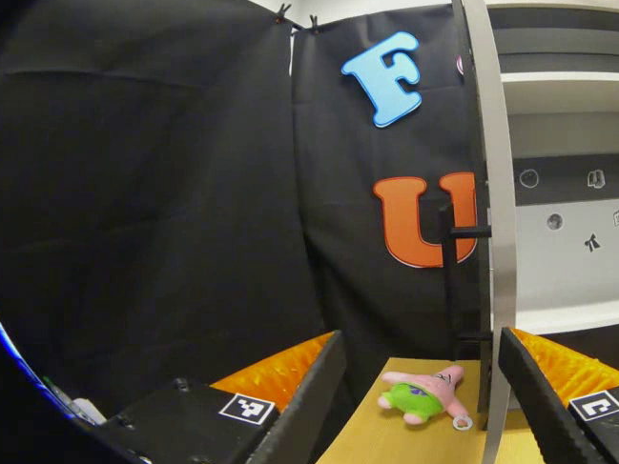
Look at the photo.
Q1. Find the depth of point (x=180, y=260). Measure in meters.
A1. 0.736 meters

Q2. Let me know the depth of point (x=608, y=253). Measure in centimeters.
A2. 43.8 centimeters

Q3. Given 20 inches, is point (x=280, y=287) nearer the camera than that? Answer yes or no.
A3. no

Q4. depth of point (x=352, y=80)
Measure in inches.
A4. 34.9 inches

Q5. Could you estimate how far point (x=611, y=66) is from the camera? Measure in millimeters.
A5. 332 millimeters

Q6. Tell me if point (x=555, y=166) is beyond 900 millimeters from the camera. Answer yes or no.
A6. no

